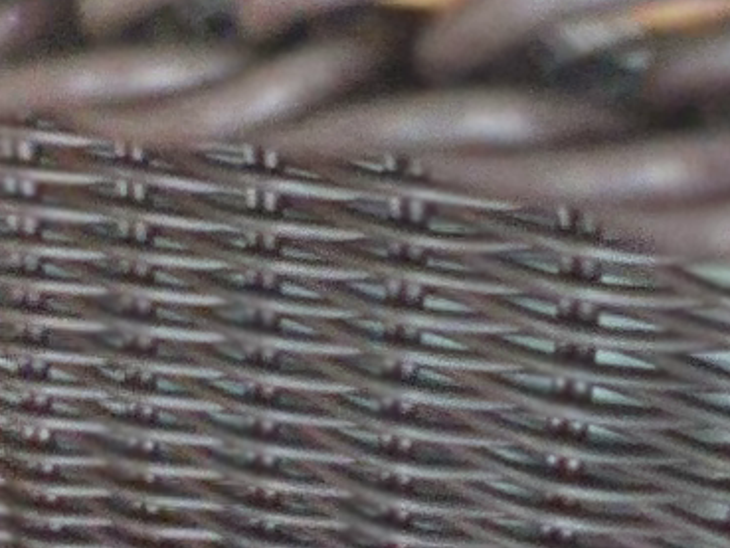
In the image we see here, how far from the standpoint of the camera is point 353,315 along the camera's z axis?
0.190m

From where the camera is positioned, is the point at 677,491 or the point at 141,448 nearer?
the point at 677,491

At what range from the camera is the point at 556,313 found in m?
0.180

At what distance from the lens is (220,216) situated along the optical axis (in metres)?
0.191

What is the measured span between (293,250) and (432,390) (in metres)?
0.031

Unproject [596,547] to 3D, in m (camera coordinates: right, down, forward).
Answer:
(0.036, 0.043, 0.188)

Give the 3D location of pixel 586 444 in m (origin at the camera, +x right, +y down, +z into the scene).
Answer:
(0.034, 0.026, 0.184)

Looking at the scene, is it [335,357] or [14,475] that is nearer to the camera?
[335,357]

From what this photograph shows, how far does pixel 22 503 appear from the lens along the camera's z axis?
222 mm

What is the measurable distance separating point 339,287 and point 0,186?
0.192 ft

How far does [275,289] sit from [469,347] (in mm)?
32

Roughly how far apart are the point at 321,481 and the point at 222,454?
0.018m

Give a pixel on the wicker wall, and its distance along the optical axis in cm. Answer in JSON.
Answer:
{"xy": [283, 440], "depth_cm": 20.0}

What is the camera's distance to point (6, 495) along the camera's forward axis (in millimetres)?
223

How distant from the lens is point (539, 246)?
6.98 inches

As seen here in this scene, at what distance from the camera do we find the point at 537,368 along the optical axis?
18.4 centimetres

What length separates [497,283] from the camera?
0.181 m
